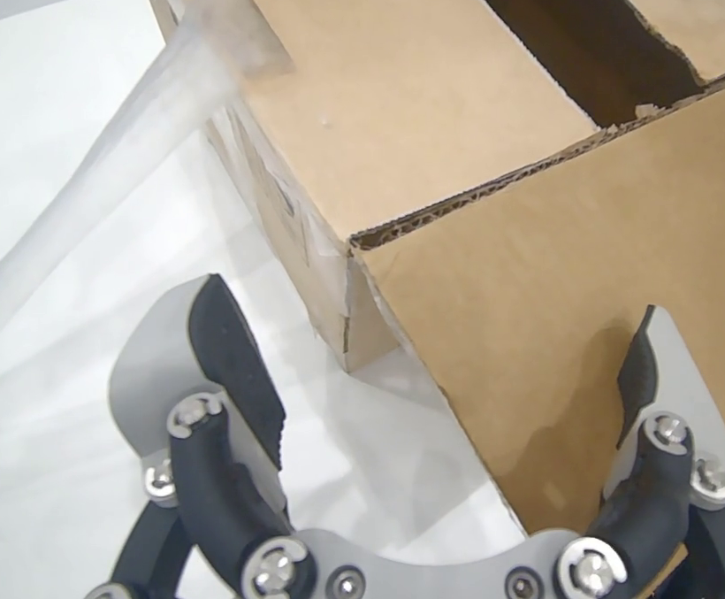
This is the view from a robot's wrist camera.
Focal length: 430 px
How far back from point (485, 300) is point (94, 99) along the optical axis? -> approx. 0.222 metres
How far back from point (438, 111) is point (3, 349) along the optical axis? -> approx. 0.132 metres
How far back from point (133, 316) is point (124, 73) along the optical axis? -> approx. 0.070 metres
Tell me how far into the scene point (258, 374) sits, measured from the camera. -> approx. 0.115 metres
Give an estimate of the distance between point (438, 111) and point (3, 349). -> approx. 0.282 metres
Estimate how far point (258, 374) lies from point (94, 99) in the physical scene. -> approx. 0.330 metres
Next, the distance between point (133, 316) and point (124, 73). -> approx. 0.204 metres
